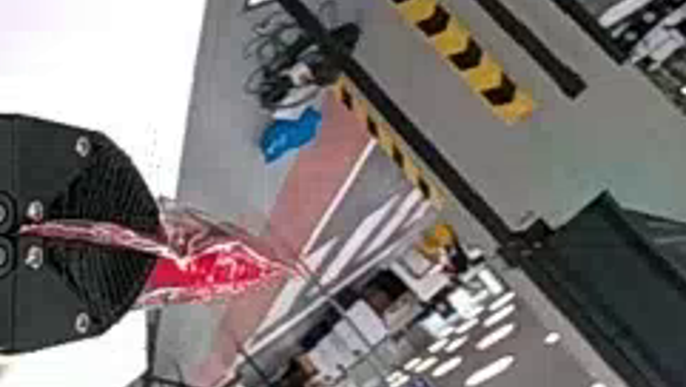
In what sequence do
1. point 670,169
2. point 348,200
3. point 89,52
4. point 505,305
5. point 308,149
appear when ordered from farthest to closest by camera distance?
point 505,305 → point 348,200 → point 308,149 → point 670,169 → point 89,52

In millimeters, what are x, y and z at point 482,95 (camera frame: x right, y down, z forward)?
(526, -366, 2344)

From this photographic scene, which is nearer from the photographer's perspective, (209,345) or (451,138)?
(451,138)

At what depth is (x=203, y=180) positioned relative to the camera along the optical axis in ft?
9.595

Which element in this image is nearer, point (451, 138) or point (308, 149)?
point (451, 138)

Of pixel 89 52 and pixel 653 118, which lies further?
pixel 653 118

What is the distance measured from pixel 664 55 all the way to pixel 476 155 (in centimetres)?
730.1

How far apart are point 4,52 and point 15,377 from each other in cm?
87.8

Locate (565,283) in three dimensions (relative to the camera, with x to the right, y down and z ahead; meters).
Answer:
(0.566, 0.230, 1.551)

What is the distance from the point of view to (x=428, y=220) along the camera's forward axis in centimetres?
1020.8

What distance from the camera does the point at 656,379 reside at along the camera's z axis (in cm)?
149.6

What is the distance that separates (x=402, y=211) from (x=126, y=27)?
7.329 meters

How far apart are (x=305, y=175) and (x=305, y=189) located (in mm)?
241

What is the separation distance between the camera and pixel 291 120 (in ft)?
9.626

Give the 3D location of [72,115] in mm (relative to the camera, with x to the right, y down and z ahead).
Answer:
(-255, -73, 591)

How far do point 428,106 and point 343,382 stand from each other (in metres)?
10.646

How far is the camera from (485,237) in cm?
264.1

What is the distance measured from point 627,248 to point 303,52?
1513 mm

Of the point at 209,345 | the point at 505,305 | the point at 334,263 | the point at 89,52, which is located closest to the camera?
the point at 89,52

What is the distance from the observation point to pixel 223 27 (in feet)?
6.733

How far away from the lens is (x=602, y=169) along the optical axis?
228.5cm

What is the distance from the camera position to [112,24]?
0.532 m

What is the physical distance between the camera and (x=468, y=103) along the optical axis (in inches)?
97.54
